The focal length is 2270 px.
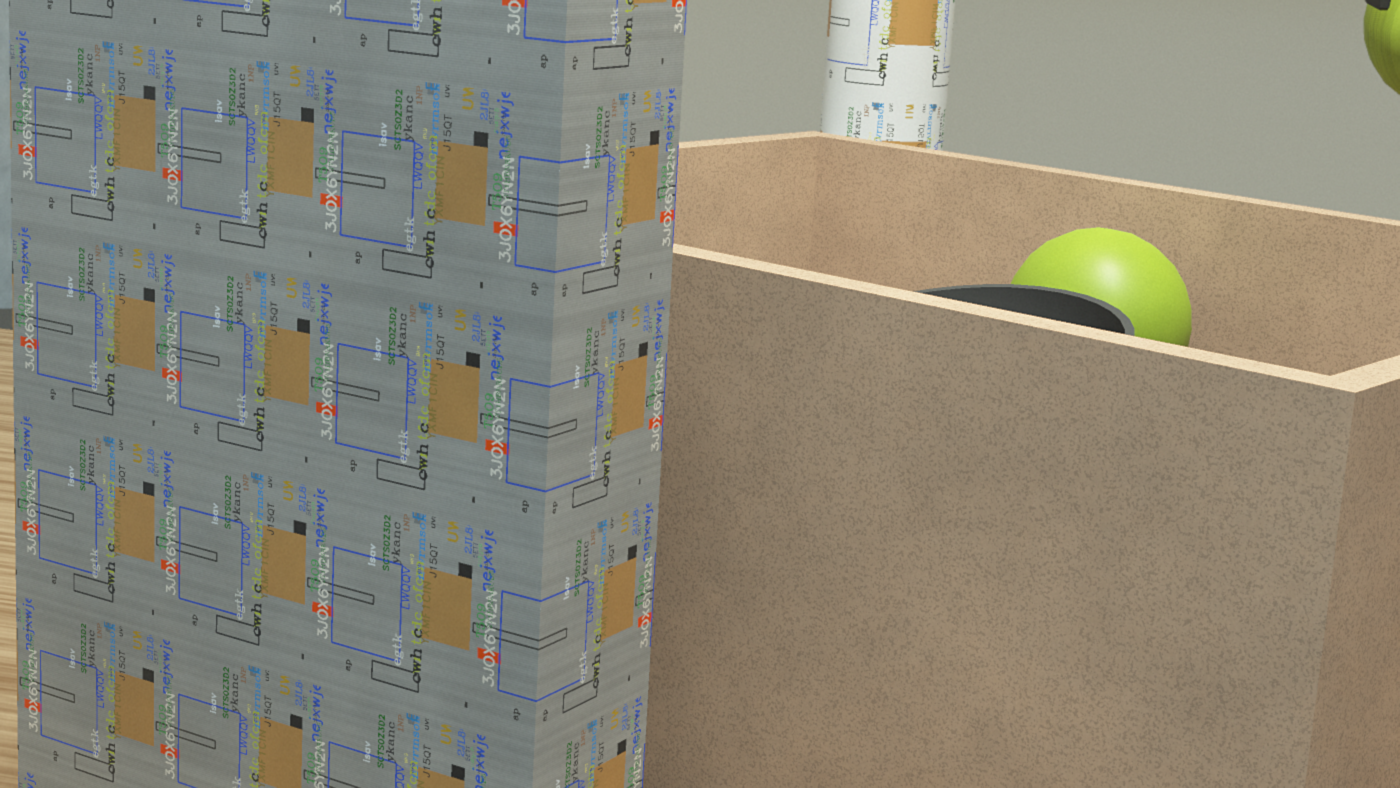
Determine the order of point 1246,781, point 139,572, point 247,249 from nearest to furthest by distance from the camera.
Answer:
point 1246,781, point 247,249, point 139,572

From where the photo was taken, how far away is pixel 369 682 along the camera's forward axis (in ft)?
2.08

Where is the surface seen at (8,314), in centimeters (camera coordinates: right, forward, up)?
(-64.0, 209.9, 7.4)

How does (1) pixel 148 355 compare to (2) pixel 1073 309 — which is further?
(2) pixel 1073 309

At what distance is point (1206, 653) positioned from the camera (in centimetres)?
59.2

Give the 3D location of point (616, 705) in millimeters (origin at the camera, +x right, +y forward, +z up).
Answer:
(-24, 640, -88)

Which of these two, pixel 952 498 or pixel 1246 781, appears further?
pixel 952 498

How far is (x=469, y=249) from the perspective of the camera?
590 mm

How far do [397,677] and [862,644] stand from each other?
0.14m

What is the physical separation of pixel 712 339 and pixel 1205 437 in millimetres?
166

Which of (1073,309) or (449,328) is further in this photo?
(1073,309)

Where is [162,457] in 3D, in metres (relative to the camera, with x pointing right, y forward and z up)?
(-0.157, 0.661, -0.019)

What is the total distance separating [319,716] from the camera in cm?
64.6

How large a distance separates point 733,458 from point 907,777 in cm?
10.9

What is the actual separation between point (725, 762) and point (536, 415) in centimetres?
17.1

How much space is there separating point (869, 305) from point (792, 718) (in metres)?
0.13

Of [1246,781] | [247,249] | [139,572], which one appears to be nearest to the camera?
[1246,781]

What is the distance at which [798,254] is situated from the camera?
3.336 feet

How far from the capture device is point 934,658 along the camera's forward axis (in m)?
0.65

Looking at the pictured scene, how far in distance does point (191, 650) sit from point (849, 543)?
0.644ft

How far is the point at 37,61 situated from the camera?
0.66 m

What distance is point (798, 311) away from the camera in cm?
66.5

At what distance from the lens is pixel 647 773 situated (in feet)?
2.40
